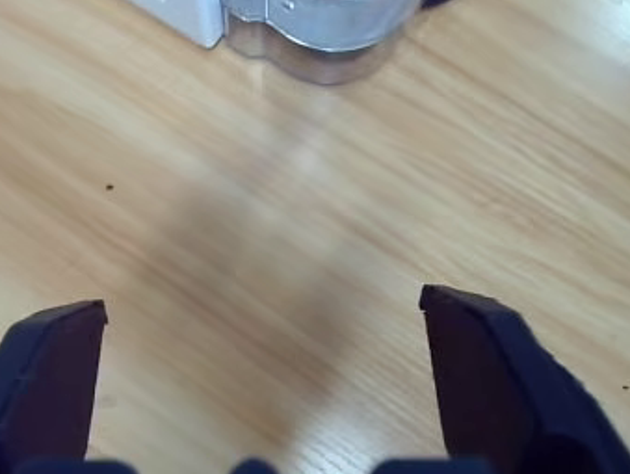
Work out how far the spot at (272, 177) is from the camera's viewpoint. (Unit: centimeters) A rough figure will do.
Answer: Looks like 24 centimeters.
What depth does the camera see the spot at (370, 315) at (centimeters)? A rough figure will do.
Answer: The depth is 23 centimeters.
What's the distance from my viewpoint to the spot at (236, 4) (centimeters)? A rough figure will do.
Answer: Its depth is about 23 centimeters.
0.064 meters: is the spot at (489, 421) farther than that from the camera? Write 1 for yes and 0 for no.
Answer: 1
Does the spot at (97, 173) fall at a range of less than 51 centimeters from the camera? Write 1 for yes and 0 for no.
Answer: 1
